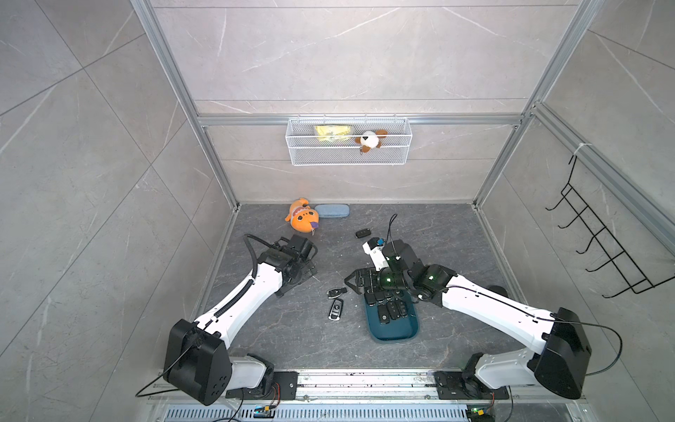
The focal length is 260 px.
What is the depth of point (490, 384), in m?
0.613
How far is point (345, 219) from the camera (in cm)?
116.9
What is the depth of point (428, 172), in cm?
114.2
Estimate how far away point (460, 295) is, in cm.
51.4
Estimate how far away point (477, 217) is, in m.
1.207
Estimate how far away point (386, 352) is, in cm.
81.5
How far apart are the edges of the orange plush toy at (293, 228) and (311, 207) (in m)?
0.118
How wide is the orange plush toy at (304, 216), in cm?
16.3
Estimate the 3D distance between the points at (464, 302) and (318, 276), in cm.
58.4
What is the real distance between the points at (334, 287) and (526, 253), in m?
0.740
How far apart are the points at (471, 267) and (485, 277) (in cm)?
5.9
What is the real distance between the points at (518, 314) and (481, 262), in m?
0.623
